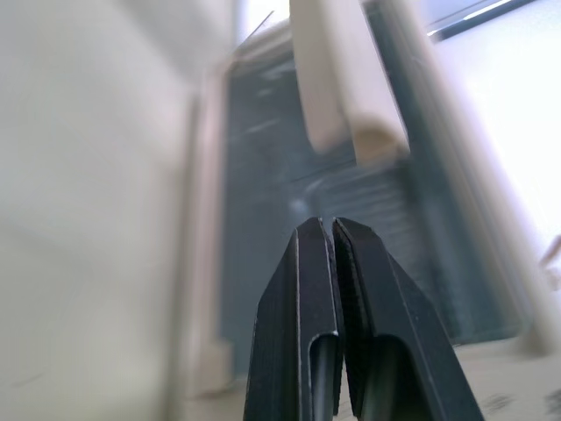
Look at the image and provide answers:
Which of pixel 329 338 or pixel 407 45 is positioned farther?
pixel 407 45

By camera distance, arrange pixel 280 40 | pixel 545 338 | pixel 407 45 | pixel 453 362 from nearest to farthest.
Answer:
pixel 453 362 → pixel 545 338 → pixel 407 45 → pixel 280 40

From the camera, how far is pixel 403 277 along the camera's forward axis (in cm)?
7.0

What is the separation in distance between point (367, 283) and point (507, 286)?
9.9 centimetres

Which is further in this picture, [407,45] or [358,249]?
[407,45]

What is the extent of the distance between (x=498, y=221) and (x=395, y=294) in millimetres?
107

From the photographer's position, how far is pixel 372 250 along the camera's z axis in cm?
7.4

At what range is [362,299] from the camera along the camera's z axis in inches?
2.49

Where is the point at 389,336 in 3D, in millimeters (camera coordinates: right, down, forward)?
(19, 21, 58)

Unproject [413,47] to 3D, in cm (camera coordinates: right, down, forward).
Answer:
(7.5, -8.9, 18.8)

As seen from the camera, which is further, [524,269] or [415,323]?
[524,269]

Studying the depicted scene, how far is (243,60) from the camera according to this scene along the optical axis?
293 millimetres

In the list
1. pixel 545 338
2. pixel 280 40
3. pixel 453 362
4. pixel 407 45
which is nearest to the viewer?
pixel 453 362

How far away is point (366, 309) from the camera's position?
0.201 ft

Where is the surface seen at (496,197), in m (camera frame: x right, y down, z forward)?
(0.095, -0.006, 0.149)

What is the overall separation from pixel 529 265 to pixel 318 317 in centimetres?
11.1

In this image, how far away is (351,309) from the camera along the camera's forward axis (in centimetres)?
6.6

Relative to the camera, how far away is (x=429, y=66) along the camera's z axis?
0.587ft

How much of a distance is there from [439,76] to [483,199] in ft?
0.223

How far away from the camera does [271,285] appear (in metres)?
0.072

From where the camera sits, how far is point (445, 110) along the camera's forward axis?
6.64 inches
